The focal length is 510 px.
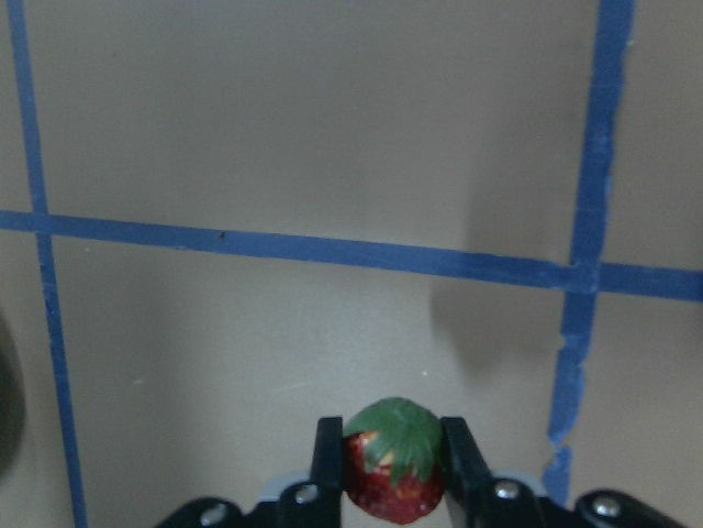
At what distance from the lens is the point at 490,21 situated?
161 millimetres

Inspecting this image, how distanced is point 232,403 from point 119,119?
0.432ft

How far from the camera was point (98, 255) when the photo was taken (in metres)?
0.23

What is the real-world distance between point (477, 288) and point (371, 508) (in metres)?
0.08

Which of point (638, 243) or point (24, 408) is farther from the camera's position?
point (24, 408)

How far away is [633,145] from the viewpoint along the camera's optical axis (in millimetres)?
156

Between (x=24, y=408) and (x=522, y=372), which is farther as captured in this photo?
(x=24, y=408)

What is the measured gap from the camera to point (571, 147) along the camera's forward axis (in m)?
0.16

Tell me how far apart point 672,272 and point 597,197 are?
0.03m

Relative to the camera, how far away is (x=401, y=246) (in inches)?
7.35

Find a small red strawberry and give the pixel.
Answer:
[392, 465]

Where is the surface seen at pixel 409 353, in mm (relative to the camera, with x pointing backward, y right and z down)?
(-195, 21, 34)

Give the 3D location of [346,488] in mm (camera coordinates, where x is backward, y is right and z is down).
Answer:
(-140, -2, 61)

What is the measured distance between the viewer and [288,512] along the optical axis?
0.11m

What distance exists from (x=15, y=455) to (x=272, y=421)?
0.17 metres

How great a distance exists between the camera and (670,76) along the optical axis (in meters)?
0.15

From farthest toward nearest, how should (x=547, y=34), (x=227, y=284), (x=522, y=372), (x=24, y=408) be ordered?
(x=24, y=408) > (x=227, y=284) > (x=522, y=372) > (x=547, y=34)

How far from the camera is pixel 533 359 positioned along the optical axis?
18.0 centimetres
